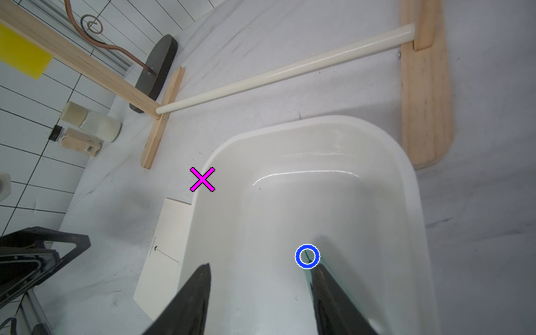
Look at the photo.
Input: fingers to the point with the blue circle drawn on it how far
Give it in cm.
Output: 6.7
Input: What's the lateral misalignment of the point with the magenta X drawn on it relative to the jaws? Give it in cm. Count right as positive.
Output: -5.6
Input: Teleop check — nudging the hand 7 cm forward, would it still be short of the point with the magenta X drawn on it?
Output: Yes
